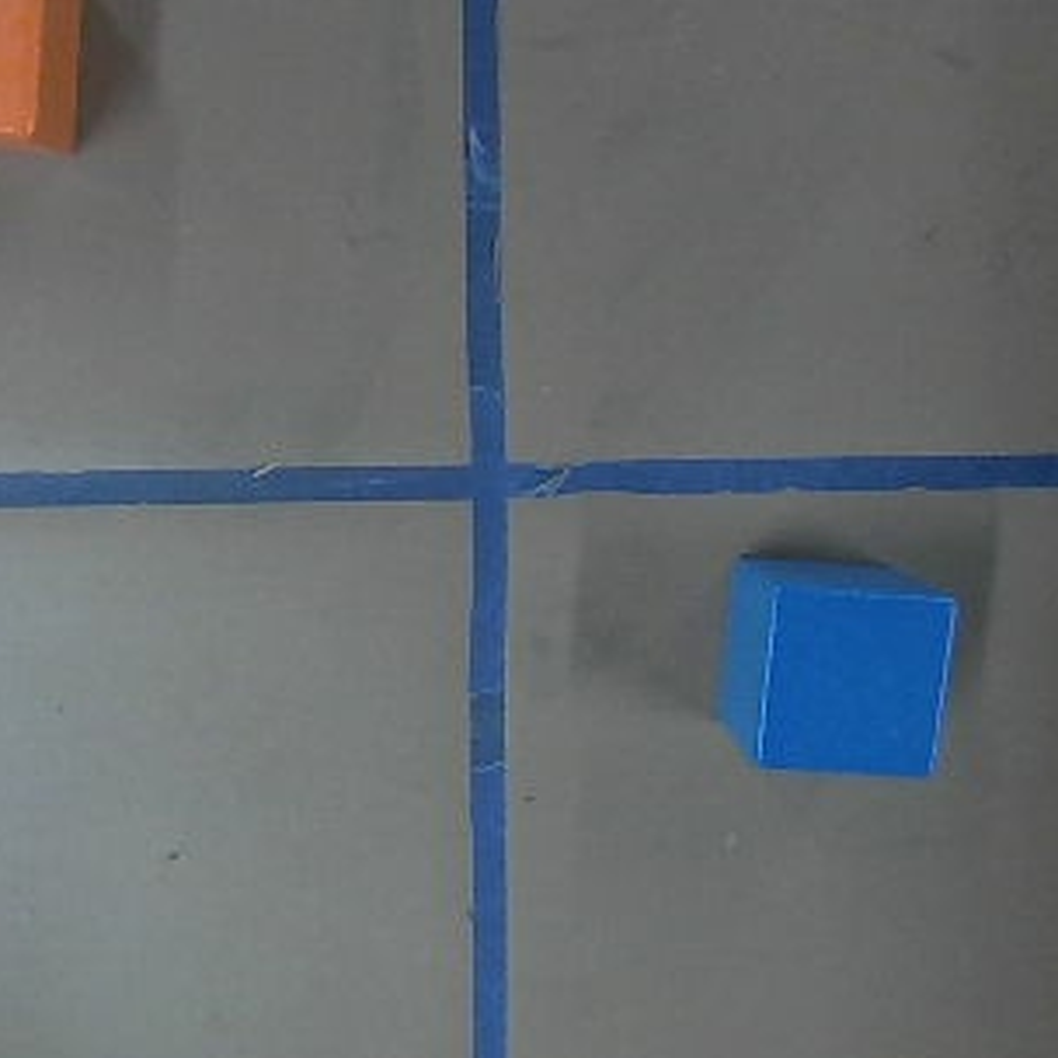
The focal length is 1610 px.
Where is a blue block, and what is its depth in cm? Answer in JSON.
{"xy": [837, 649], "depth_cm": 42.3}
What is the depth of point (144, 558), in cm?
46.2
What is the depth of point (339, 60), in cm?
44.1
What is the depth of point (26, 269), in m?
0.449
